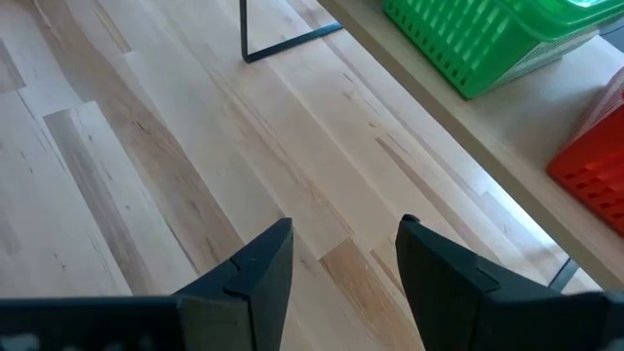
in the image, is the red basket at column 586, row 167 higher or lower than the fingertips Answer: higher
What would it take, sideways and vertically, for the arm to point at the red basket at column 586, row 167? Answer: 11.8 cm right; 0.7 cm up
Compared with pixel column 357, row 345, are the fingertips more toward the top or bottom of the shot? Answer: top
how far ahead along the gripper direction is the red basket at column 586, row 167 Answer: 4.7 cm
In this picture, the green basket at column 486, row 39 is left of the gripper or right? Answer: right
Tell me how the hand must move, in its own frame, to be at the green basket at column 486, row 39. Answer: 7.7 cm right; 6.5 cm up; 8.2 cm forward
